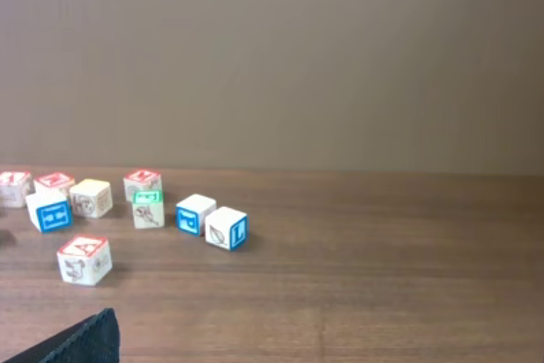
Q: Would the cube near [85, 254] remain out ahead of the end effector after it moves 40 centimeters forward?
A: no
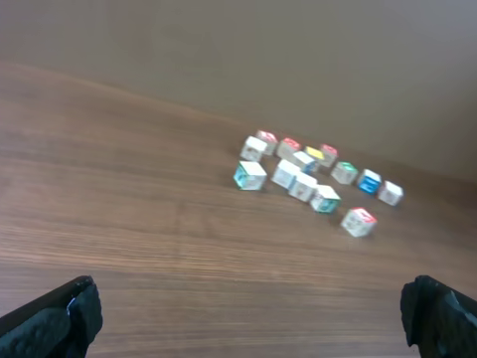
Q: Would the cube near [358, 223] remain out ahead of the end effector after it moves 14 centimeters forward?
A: yes
